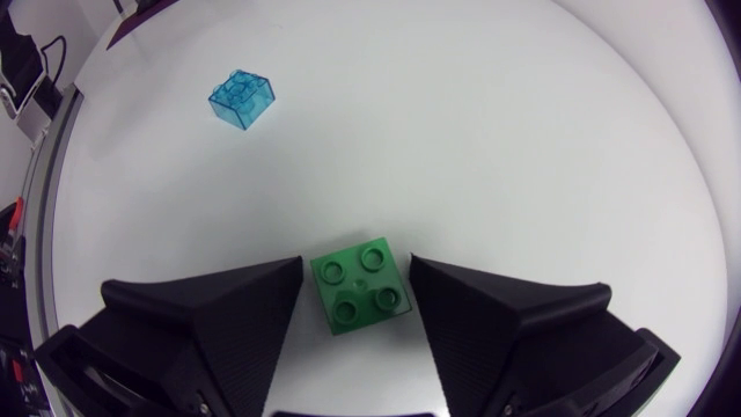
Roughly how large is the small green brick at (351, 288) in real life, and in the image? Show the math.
Actual size: about 3.7 cm
Endpoints: (321, 298), (399, 273)
Apparent size = sqrt((399 - 321)^2 + (298 - 273)^2) = 82 px
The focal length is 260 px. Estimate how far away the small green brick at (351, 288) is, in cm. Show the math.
Distance from the camera = focal length * actual size / apparent size = 260 * 3.7 / 82 = 11.7 cm
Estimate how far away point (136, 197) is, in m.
0.137
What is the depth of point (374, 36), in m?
0.198
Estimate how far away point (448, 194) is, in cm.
13.3
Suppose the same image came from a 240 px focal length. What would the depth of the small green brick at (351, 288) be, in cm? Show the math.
Distance from the camera = focal length * actual size / apparent size = 240 * 3.7 / 82 = 10.8 cm
